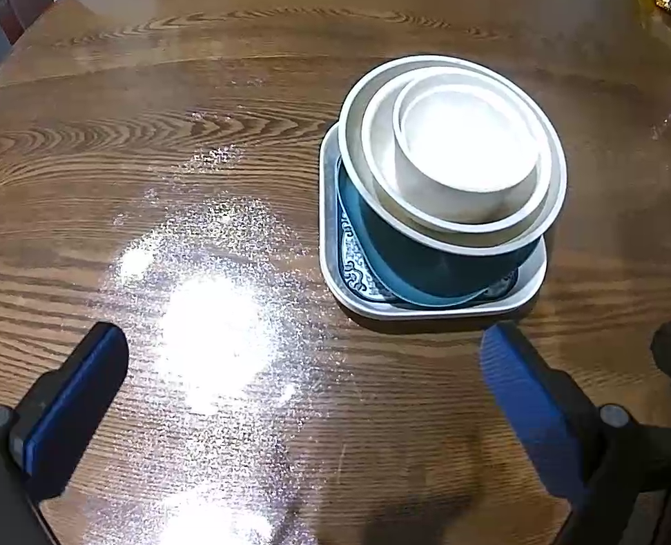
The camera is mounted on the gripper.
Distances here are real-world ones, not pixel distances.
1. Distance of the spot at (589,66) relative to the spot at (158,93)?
0.444m
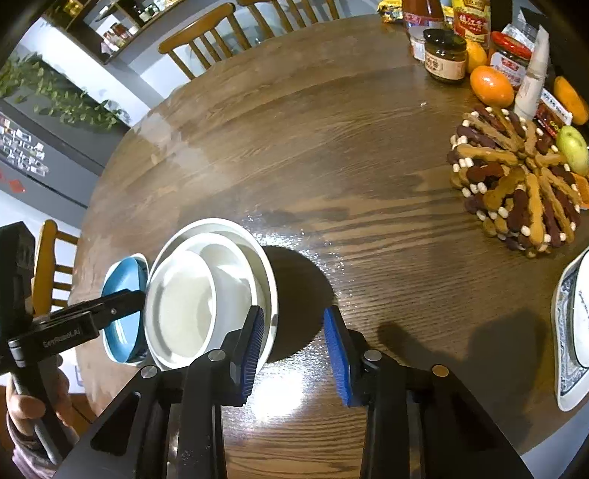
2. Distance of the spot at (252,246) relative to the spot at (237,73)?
0.435m
